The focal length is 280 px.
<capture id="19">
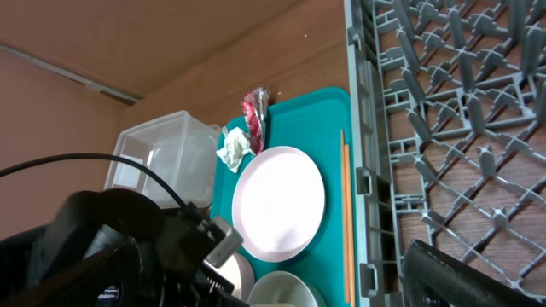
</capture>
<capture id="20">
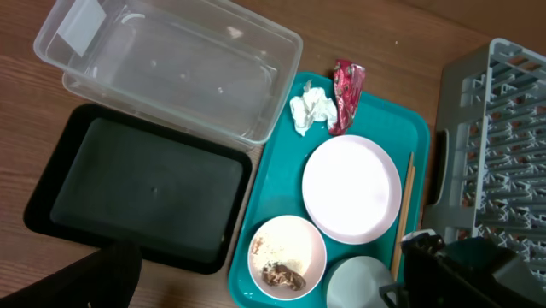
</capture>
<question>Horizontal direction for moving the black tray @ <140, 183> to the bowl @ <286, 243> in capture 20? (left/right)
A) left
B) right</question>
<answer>B</answer>
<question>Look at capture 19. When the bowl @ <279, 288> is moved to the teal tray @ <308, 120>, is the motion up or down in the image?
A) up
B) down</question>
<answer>A</answer>
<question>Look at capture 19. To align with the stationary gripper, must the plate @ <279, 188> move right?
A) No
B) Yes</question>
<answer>A</answer>
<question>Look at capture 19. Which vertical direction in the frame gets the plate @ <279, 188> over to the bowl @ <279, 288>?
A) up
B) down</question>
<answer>B</answer>
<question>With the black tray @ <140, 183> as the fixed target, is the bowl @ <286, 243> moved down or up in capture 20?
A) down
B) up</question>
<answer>B</answer>
